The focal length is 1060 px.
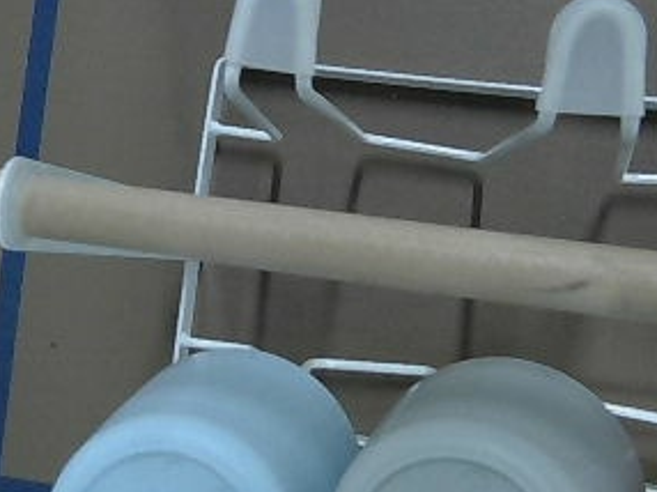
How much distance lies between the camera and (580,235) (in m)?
0.374

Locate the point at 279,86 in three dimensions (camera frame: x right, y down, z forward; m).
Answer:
(-0.018, -0.059, 0.389)

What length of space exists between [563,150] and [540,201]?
19mm

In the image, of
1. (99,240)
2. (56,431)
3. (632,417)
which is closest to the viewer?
(99,240)

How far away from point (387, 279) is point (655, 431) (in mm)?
192

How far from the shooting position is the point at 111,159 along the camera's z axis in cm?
39.8

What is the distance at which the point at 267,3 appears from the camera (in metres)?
0.229

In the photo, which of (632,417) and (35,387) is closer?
(632,417)

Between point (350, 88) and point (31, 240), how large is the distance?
18.5 centimetres

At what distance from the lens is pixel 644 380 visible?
1.209 ft

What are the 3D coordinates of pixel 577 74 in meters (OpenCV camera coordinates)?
(0.051, -0.035, 0.222)

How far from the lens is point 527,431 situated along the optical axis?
0.227 m

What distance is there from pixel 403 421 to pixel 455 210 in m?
0.155

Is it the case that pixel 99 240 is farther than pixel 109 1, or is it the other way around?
pixel 109 1

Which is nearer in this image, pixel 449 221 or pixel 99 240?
pixel 99 240

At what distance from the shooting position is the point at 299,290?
38.6cm

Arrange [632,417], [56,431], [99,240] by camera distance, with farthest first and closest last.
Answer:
[56,431] > [632,417] > [99,240]

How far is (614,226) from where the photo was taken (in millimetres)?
372

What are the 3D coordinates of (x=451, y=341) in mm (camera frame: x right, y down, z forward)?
(43, 33, 377)

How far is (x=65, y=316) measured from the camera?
39.8 cm

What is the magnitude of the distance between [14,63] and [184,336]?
0.417 feet

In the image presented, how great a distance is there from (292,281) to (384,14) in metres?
0.102

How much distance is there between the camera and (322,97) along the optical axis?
0.382 metres
